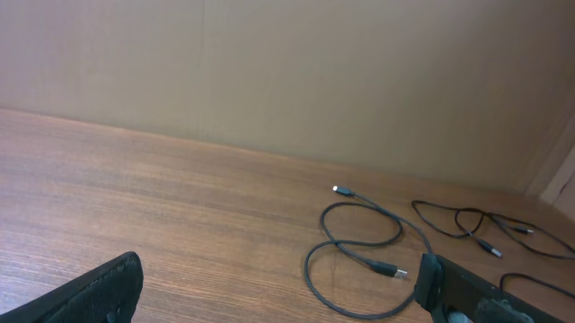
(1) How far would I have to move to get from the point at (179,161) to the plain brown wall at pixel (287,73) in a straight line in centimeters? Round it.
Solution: 27 cm
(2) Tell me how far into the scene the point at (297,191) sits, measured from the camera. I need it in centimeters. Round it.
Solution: 51 cm
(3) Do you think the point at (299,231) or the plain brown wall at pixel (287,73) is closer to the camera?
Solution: The point at (299,231)
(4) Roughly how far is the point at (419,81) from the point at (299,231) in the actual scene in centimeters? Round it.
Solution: 38 cm
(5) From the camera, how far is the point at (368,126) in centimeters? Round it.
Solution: 61 cm
